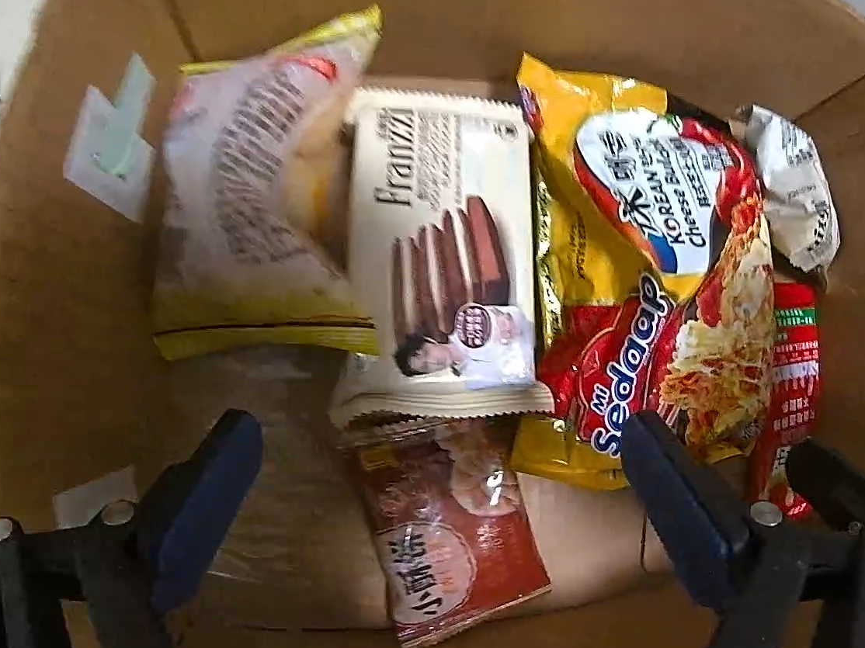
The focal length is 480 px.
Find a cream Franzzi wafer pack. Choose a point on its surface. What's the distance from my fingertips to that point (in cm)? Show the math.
Where the fingertips would meet: pixel (438, 404), depth ≈ 13.1 cm
Cream Franzzi wafer pack: pixel (442, 272), depth ≈ 14.8 cm
Ahead = object depth − fingertip depth = 14.8 − 13.1 = 1.7 cm
Right of the fingertips ≈ 0.1 cm
Down from the fingertips ≈ -3.7 cm
Distance = √(ahead² + right² + down²) = √(1.7² + 0.1² + (-3.7)²) = 4.1 cm
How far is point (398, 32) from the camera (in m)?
0.160
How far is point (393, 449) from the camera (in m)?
0.153
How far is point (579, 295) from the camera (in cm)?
16.9
